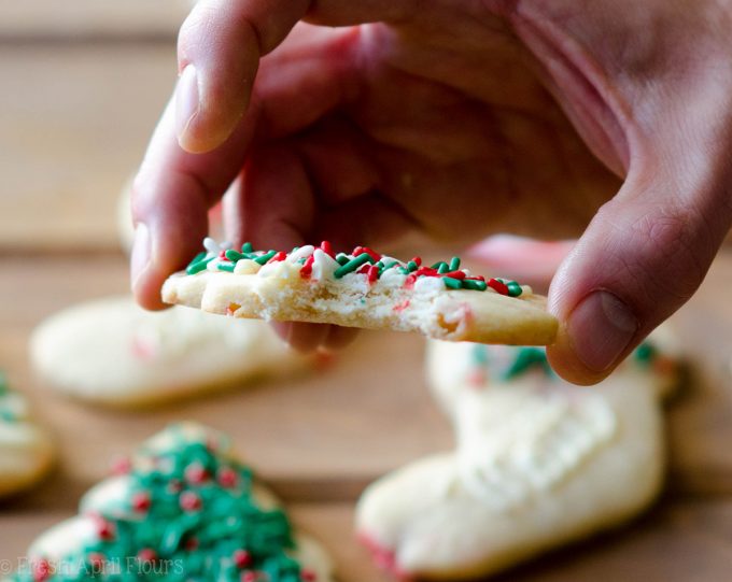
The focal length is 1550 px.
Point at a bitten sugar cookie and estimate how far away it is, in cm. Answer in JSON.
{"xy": [363, 294], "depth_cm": 27.3}
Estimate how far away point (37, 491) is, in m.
0.406
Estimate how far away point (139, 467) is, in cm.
39.9
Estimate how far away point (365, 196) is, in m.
0.398
